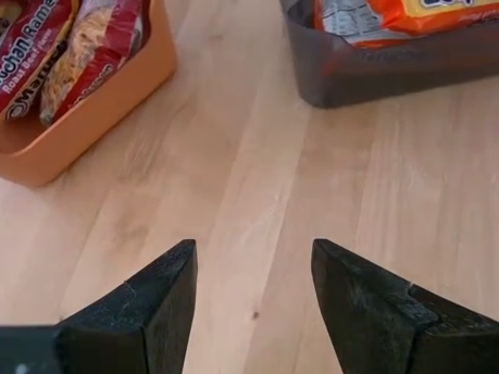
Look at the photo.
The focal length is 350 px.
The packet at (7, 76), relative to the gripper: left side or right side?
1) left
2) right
1
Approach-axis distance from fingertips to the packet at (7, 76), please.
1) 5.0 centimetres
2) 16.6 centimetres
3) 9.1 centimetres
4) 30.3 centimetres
2
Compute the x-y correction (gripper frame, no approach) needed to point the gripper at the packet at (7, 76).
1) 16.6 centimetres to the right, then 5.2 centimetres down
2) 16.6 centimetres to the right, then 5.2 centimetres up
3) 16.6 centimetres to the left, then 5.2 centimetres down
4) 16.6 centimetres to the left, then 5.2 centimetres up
4
